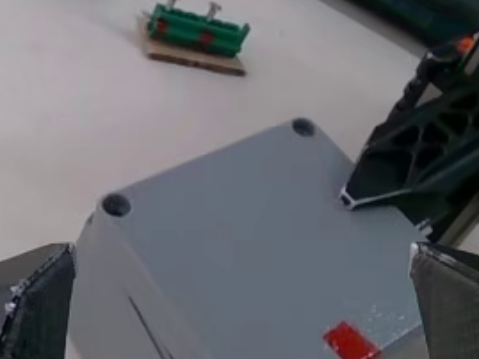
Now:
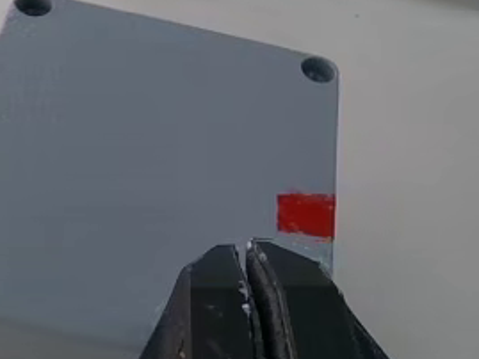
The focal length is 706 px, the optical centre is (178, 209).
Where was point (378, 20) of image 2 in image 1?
hidden
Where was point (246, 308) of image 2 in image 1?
on the gripper
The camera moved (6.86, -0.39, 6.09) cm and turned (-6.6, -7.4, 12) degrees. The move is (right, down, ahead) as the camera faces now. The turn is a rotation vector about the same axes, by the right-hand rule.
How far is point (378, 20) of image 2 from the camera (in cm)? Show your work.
Same point in image 1: hidden, so can't triangulate
Estimated depth ≈ 25.2 cm
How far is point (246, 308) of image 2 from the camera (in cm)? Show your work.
Same point in image 1: it moves with the camera, so can't triangulate
Estimated depth ≈ 7.6 cm
